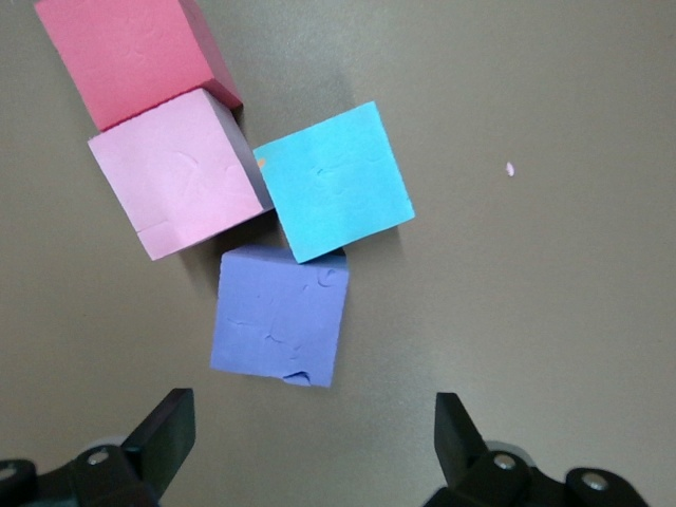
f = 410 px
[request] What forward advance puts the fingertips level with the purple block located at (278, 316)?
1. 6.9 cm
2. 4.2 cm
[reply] 2
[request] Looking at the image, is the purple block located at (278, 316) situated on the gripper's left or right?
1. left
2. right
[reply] 1
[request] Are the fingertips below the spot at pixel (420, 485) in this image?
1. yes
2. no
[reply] 2
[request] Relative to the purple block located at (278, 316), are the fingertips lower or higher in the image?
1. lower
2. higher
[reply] 1
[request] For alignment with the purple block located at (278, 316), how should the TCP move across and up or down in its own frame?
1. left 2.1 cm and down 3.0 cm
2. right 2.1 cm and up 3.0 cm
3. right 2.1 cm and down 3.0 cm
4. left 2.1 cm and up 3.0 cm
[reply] 4
